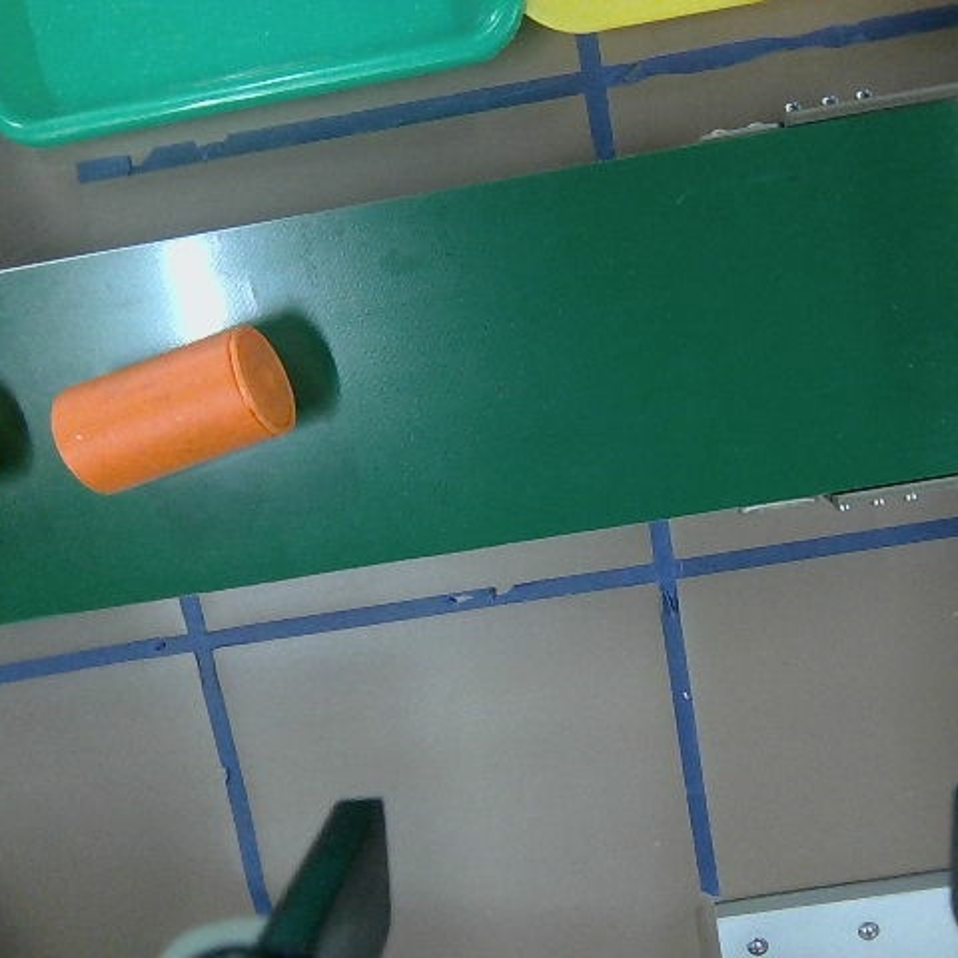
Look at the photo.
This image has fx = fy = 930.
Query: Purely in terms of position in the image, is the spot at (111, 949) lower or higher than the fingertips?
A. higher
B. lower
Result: B
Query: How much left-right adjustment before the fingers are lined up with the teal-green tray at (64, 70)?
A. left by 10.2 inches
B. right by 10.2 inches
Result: A
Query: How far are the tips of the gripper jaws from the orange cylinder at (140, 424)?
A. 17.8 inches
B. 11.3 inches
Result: B
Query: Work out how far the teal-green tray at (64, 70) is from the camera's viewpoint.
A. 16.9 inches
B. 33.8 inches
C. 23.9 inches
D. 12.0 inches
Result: A
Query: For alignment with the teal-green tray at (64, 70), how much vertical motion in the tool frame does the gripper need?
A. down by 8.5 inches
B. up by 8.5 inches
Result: B
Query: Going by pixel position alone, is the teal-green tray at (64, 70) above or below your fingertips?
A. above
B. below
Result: A
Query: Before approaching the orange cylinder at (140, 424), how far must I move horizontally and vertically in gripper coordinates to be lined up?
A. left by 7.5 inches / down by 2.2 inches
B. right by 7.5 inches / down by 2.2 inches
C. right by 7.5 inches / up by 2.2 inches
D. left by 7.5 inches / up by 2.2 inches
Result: D
